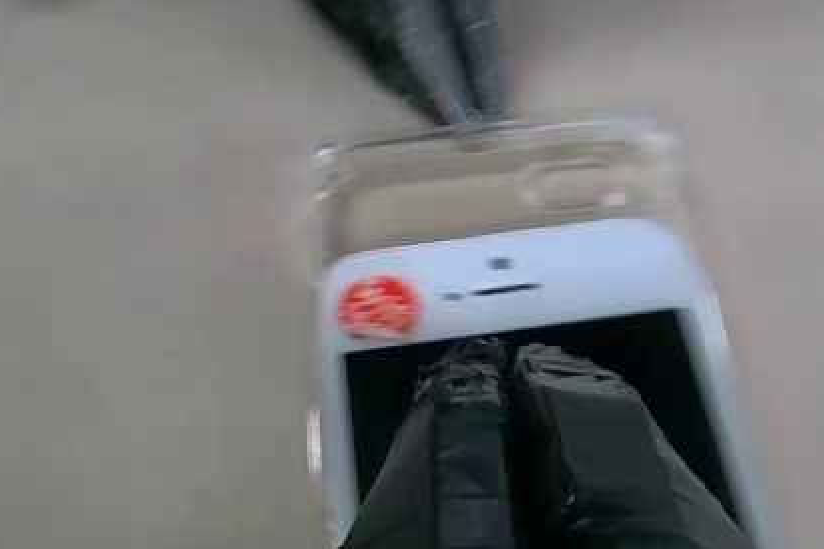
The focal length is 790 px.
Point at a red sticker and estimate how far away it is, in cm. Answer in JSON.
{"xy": [379, 305], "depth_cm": 11.2}
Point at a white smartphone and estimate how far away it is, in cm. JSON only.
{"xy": [608, 289], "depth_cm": 11.4}
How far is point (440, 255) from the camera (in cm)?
11.5
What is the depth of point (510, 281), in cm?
11.4
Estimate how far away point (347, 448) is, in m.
0.106
